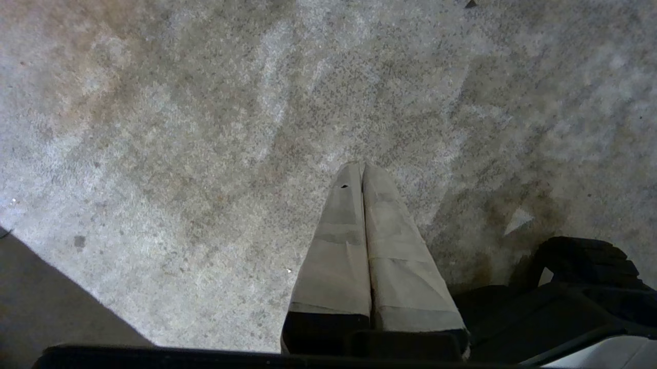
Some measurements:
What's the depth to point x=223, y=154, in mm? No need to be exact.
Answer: The z-distance from the camera to point x=223, y=154 is 482 millimetres.
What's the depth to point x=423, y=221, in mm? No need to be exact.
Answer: The z-distance from the camera to point x=423, y=221 is 498 millimetres.
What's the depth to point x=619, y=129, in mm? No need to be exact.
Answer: The z-distance from the camera to point x=619, y=129 is 452 millimetres.
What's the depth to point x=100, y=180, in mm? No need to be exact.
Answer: The z-distance from the camera to point x=100, y=180 is 502 millimetres.
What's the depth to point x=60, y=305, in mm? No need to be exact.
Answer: The z-distance from the camera to point x=60, y=305 is 563 millimetres.
